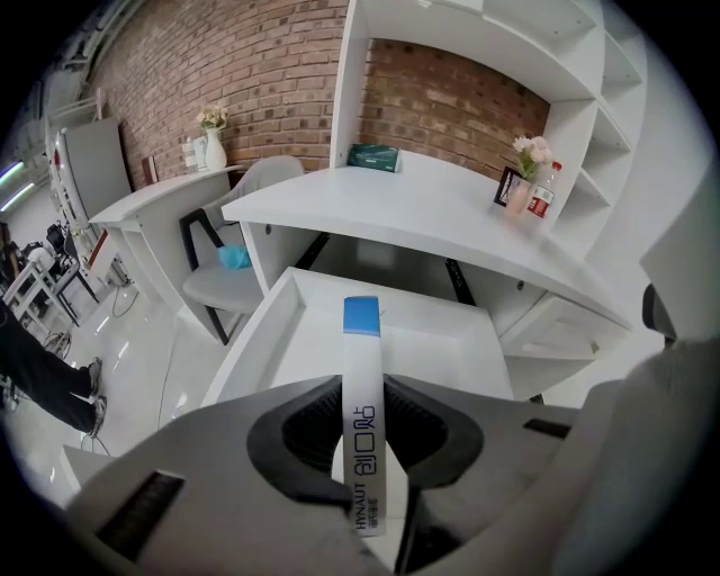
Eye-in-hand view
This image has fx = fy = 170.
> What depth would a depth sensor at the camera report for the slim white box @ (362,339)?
roughly 3.9 inches
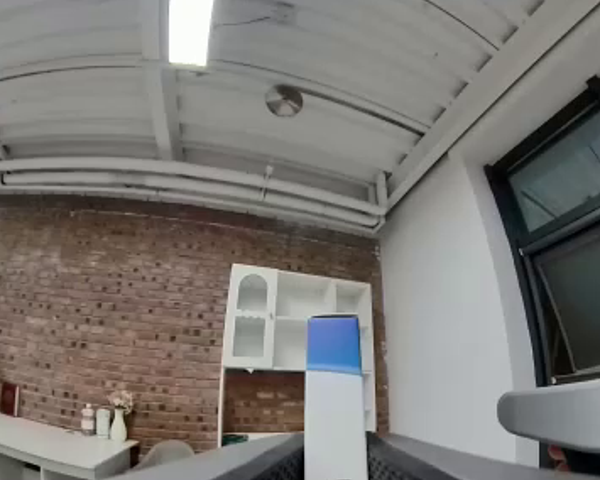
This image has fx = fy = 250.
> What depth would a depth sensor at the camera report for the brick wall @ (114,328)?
roughly 61.0 inches
